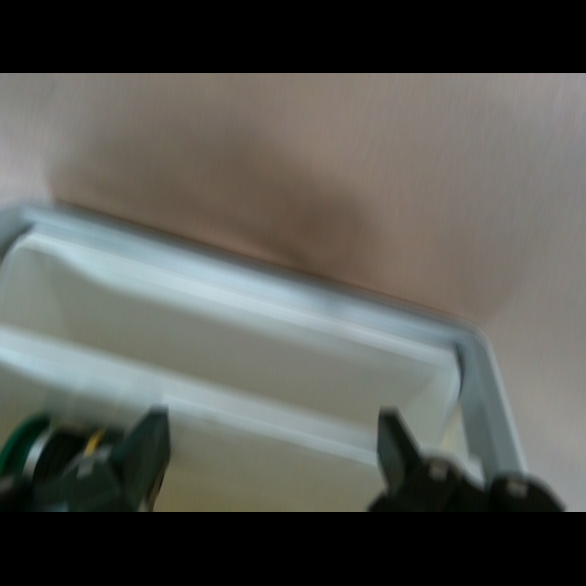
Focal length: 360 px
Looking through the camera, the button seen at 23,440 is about 15.9 centimetres away.
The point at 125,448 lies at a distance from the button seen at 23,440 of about 7.9 centimetres.
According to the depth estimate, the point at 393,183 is 15.9 centimetres from the camera.
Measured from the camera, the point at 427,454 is 12.8 centimetres away.
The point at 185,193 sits 18.5 centimetres from the camera.
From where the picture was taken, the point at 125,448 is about 11.8 centimetres away.
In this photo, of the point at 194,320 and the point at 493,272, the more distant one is the point at 194,320.
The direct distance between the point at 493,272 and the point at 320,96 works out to 12.0 centimetres.
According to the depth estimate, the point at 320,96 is 14.1 centimetres from the camera.
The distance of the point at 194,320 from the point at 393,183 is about 13.4 centimetres.
